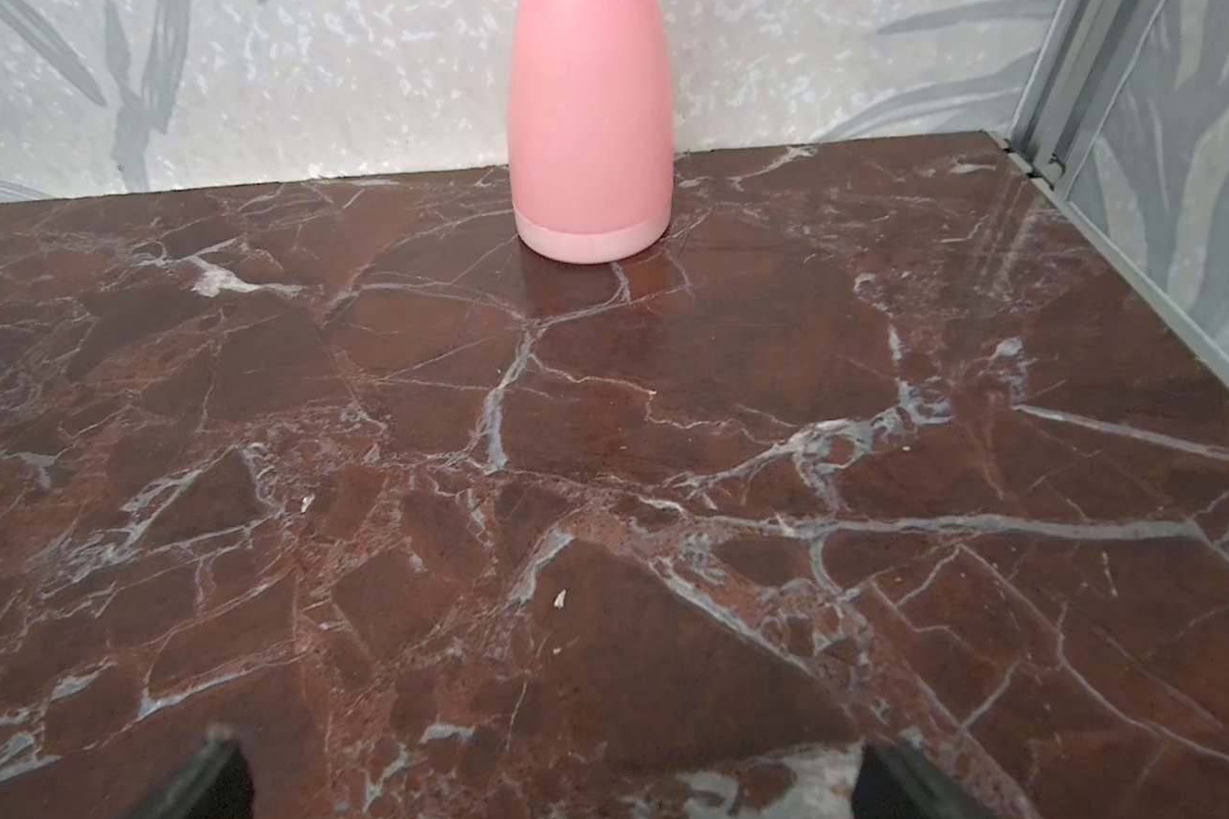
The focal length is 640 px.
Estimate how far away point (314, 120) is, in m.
0.431
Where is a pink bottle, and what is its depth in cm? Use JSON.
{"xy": [587, 68], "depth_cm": 27.2}
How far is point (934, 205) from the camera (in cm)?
33.4
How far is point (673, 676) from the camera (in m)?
0.187
